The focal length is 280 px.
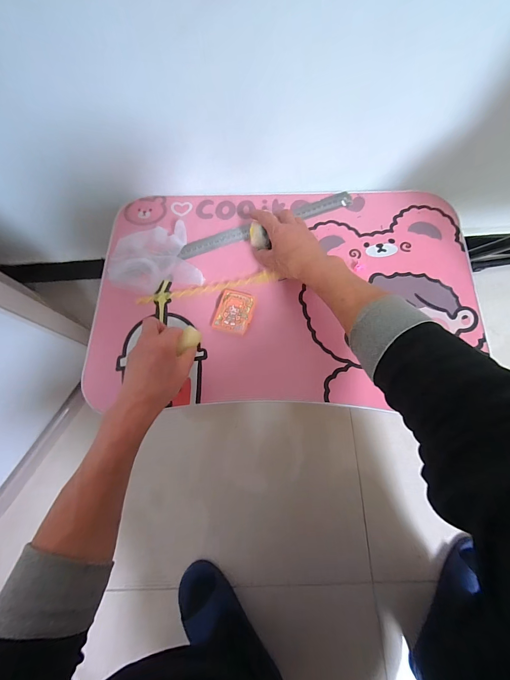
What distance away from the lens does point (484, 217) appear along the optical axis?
723mm

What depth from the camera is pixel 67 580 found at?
237 millimetres

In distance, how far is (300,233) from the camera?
0.386 meters

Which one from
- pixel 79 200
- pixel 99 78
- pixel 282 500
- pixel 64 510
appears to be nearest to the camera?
pixel 64 510

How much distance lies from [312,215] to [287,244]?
0.158 metres

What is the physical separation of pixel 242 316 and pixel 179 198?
27.3 cm

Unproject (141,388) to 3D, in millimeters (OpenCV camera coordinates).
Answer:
(-124, 53, 309)

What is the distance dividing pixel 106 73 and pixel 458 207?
821mm

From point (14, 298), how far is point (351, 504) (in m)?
0.708

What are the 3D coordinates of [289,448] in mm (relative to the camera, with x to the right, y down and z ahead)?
(78, 245, 639)

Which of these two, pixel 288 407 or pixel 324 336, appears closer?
pixel 324 336

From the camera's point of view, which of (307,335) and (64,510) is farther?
(307,335)

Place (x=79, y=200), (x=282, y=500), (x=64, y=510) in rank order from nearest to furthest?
1. (x=64, y=510)
2. (x=79, y=200)
3. (x=282, y=500)

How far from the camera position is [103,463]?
0.272 metres

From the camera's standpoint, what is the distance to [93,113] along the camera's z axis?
17.88 inches

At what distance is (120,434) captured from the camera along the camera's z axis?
285mm

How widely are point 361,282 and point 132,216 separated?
42.1 cm

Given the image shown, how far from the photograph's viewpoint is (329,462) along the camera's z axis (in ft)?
2.038

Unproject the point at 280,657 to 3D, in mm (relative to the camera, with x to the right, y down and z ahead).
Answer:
(46, 577, 518)

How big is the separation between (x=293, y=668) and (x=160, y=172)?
3.060ft

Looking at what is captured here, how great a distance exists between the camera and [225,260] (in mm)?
475

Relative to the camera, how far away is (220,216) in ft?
1.654

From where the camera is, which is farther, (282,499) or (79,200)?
(282,499)
